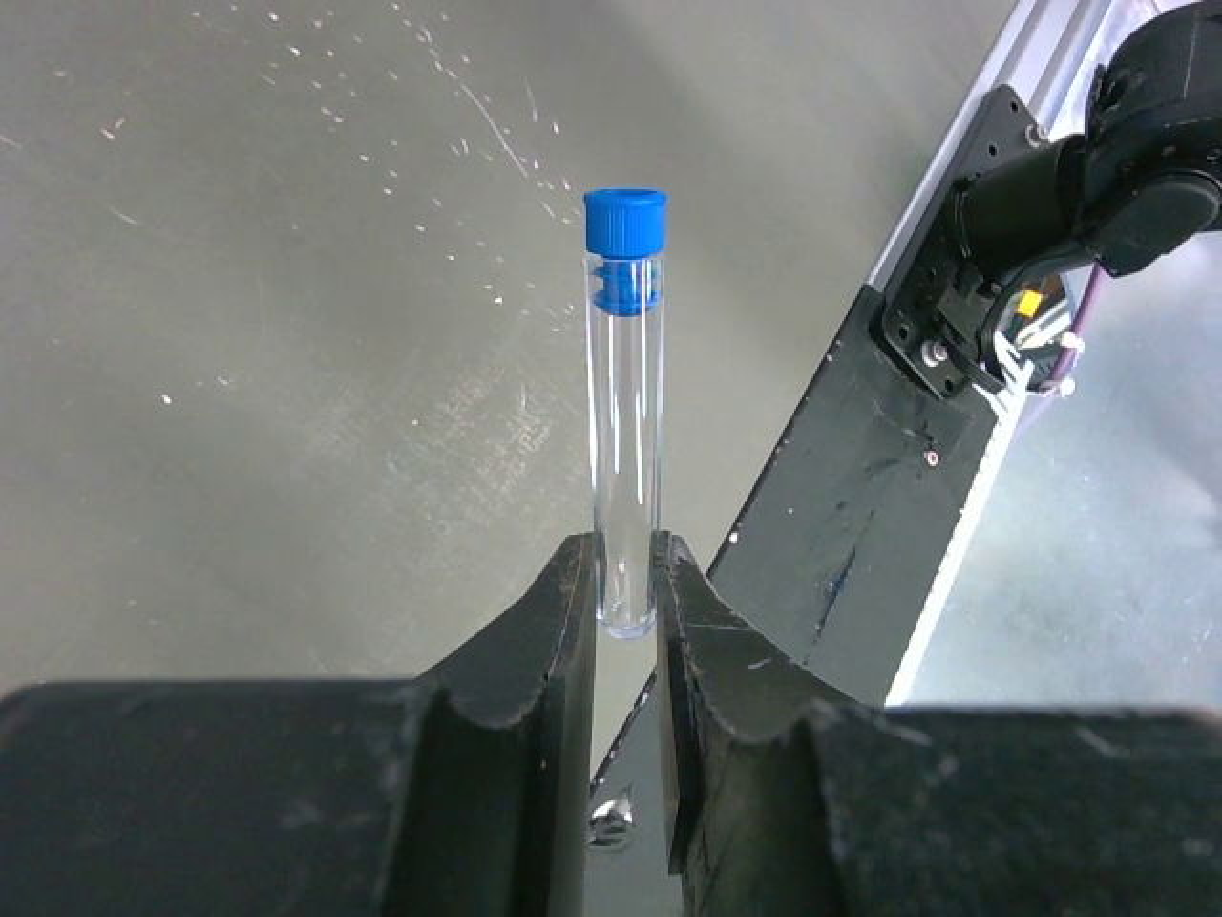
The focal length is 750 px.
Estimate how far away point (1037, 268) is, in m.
0.368
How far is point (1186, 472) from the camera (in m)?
0.509
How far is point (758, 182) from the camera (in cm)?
34.0
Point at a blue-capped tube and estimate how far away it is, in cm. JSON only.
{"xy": [625, 218], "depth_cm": 11.1}
